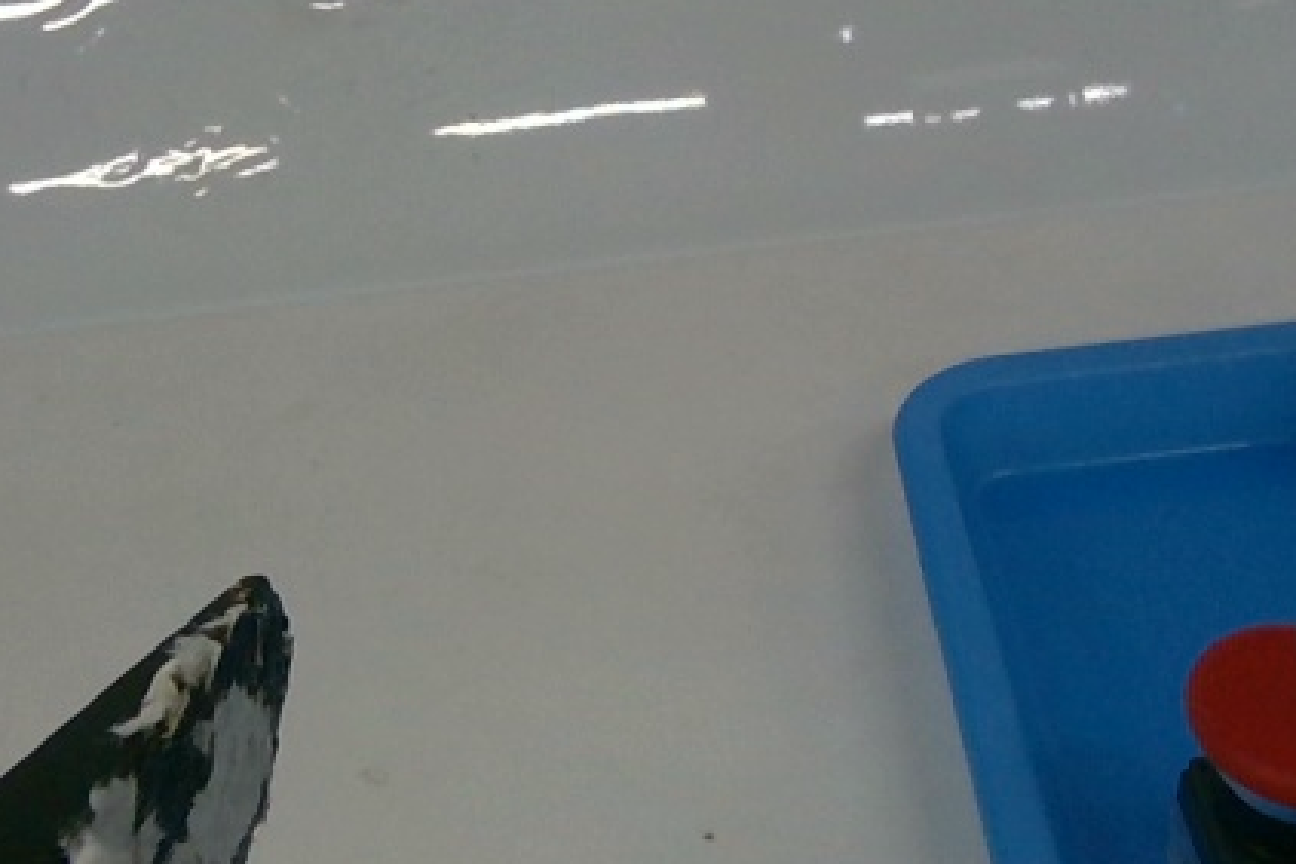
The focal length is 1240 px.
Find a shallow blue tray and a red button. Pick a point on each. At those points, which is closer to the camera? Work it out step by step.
Shallow blue tray: pixel (1119, 504), depth ~ 36.6 cm
Red button: pixel (1251, 697), depth ~ 22.1 cm
Comparison: 22.1 < 36.6
Closer to the camera: red button
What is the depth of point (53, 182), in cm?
53.9
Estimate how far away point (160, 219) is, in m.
0.542
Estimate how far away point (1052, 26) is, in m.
0.509
